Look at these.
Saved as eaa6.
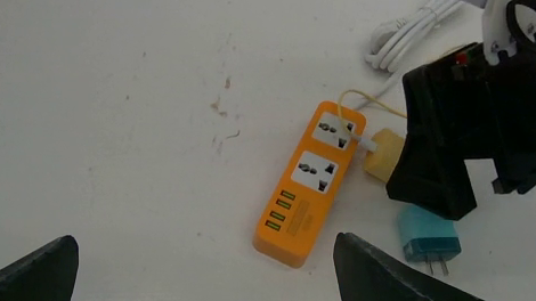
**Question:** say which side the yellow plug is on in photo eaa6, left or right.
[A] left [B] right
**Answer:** B

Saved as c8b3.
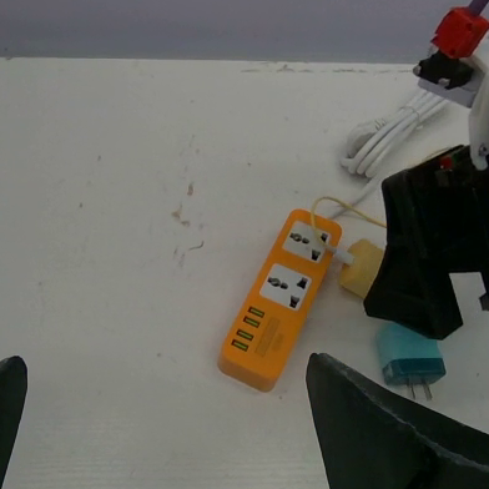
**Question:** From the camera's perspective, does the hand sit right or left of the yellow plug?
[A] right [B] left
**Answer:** B

